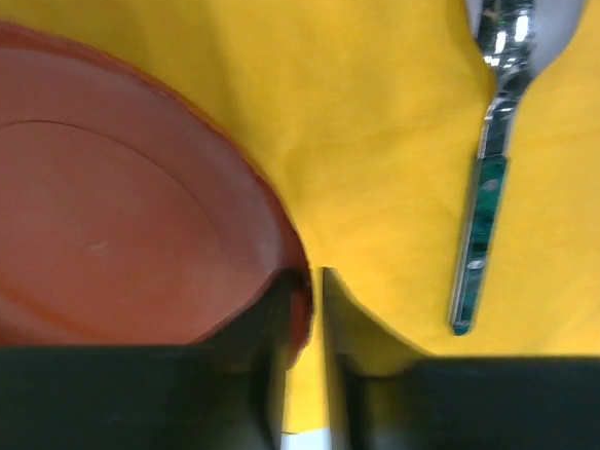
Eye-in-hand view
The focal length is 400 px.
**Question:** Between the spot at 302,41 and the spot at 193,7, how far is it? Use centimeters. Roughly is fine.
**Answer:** 4

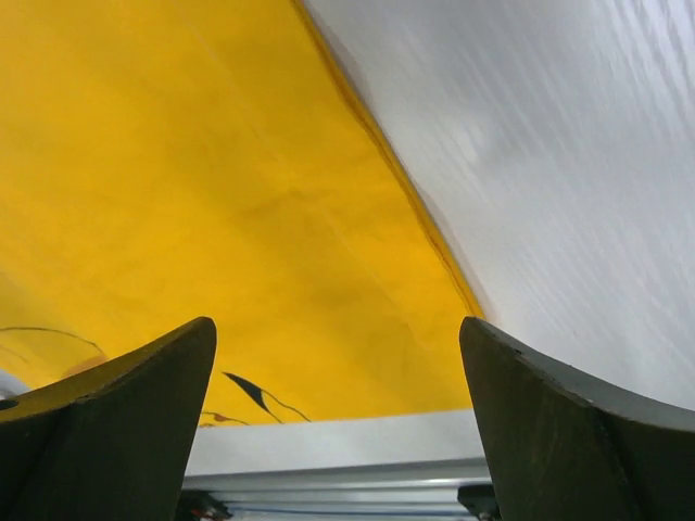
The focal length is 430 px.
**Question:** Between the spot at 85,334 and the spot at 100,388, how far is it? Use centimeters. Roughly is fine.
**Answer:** 34

